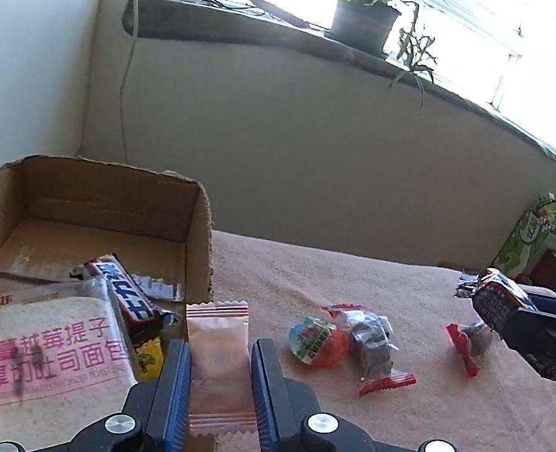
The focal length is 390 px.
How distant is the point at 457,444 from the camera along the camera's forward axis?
238mm

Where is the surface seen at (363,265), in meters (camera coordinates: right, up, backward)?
(0.091, -0.040, -0.399)

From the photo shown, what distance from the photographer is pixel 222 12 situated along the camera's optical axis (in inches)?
24.00

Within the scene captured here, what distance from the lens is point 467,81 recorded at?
5.081 feet

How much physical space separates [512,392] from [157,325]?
33.5 cm

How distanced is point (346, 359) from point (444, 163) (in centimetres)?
71.1

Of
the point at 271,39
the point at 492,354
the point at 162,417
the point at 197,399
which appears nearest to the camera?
the point at 162,417

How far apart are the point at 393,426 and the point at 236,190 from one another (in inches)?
24.14

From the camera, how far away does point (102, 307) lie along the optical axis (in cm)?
18.5

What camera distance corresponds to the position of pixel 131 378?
0.161 metres

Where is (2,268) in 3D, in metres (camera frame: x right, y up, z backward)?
(-0.199, -0.029, -0.227)

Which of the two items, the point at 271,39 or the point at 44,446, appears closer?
the point at 44,446

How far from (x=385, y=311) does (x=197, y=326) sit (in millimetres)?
262

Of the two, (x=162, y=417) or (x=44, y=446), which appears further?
(x=44, y=446)

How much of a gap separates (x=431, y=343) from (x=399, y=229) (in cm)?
62.4

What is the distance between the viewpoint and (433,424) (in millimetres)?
250

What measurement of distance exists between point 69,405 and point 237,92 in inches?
25.16

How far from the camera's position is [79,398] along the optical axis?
5.71 inches

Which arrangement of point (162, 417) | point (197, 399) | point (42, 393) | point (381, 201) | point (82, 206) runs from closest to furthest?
point (162, 417), point (197, 399), point (42, 393), point (82, 206), point (381, 201)

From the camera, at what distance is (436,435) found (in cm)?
24.2

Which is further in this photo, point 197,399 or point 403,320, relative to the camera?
point 403,320

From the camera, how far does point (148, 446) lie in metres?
0.068

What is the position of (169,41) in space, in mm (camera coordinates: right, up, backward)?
(-182, 335, -615)
